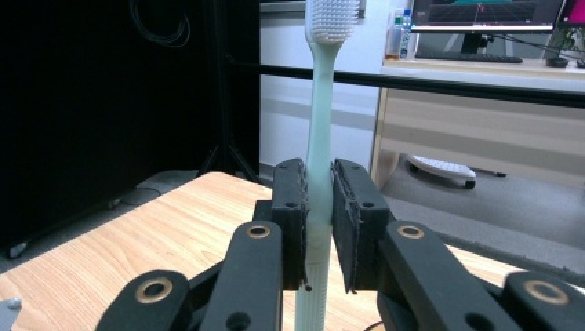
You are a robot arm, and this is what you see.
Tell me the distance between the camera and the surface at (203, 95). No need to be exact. 1.6 meters
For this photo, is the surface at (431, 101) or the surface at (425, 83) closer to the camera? the surface at (425, 83)
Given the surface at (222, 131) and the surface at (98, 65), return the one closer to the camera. the surface at (98, 65)
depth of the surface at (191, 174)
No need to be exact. 1.8 meters
